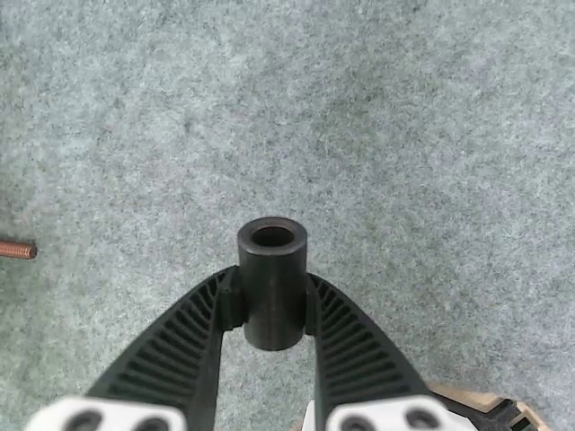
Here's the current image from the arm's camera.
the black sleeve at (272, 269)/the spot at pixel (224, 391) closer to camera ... The black sleeve at (272, 269)
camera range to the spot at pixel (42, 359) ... 10.2 inches
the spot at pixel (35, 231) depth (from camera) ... 10.3 inches
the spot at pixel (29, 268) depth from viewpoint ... 10.3 inches
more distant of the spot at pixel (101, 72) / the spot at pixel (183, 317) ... The spot at pixel (101, 72)
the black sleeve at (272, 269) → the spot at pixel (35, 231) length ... 8.6 inches
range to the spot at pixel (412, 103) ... 9.0 inches
